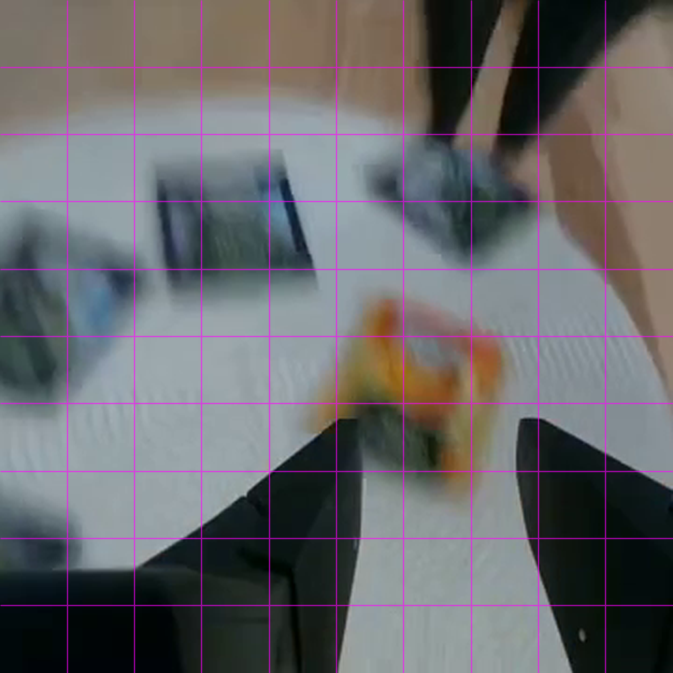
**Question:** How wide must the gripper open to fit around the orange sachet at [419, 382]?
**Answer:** Best guess: 0.067 meters.

